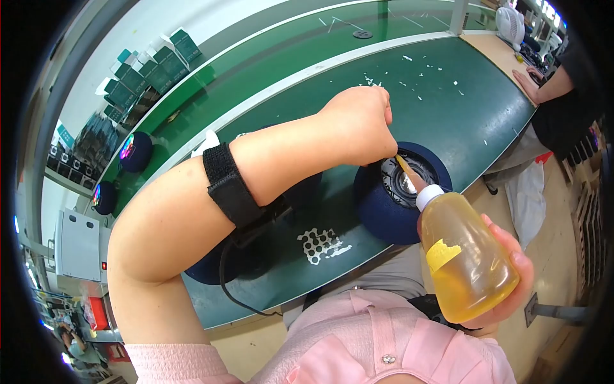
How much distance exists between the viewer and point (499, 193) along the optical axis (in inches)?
32.87

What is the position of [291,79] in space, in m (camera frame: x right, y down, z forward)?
(-0.058, -0.279, 0.417)

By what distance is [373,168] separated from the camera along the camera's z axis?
8.57 inches

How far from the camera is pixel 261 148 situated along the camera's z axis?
0.12m

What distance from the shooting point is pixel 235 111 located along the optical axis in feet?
1.37

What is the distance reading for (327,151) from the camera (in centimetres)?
12.7

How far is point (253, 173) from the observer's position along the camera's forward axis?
116 mm

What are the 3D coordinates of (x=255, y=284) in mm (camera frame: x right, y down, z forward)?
(-101, 150, 293)

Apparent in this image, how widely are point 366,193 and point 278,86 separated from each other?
13.98 inches

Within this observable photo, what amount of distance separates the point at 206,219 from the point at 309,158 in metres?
0.08

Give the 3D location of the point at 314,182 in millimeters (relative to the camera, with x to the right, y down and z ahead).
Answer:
(-2, -20, 324)

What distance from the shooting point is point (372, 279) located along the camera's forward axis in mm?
411

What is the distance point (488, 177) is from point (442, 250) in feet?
3.92

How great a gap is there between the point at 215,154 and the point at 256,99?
1.226 ft

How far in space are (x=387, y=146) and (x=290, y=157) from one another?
8.4cm

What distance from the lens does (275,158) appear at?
0.388ft

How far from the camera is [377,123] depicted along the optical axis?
0.466ft
